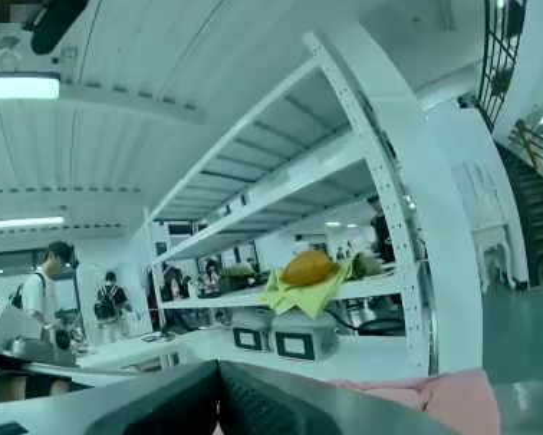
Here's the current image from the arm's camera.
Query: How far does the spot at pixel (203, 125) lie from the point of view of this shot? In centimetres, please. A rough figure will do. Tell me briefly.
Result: Relative to the camera, the spot at pixel (203, 125) sits at a depth of 218 cm.
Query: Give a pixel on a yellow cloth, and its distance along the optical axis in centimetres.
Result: (313, 300), 74 cm
